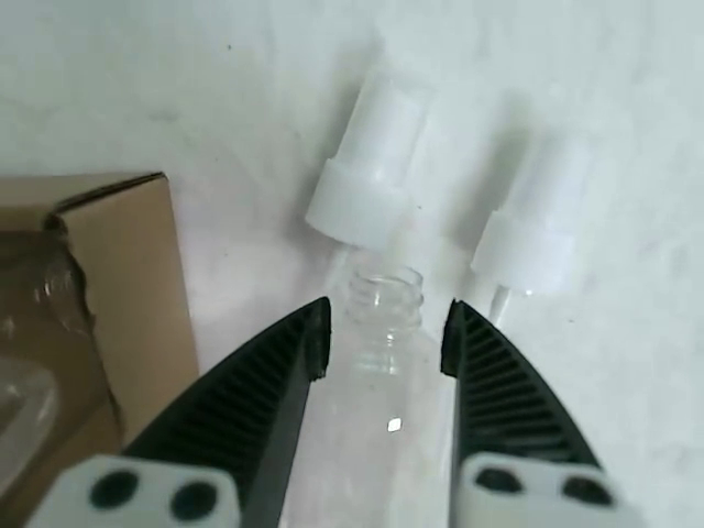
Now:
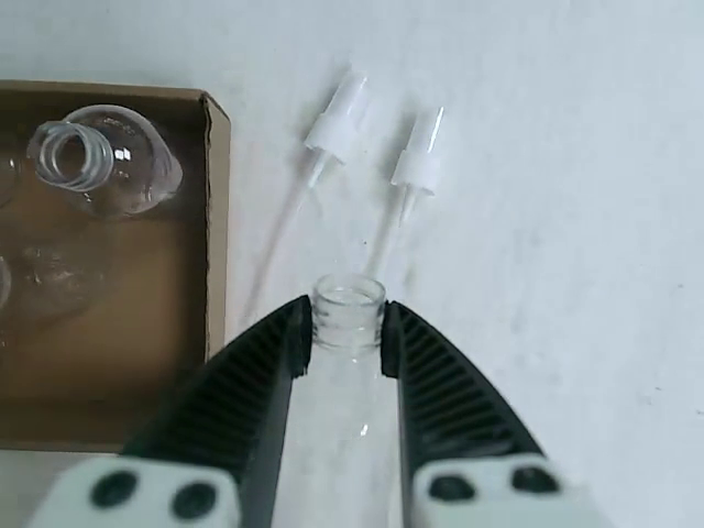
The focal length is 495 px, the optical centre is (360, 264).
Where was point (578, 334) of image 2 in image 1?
out of view
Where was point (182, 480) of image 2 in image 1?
on the gripper
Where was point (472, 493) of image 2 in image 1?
on the gripper
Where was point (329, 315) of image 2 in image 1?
moved
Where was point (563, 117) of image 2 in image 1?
out of view
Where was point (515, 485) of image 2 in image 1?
on the gripper
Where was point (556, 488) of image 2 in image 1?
on the gripper
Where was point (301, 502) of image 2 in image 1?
out of view
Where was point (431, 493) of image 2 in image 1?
on the gripper
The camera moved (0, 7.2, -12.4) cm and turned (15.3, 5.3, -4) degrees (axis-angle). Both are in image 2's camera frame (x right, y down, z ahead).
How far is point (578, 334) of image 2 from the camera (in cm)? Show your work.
In image 1: out of view, so can't triangulate
Estimated depth ≈ 29.1 cm
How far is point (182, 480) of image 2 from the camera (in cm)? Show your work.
In image 1: it moves with the camera, so can't triangulate
Estimated depth ≈ 7.6 cm
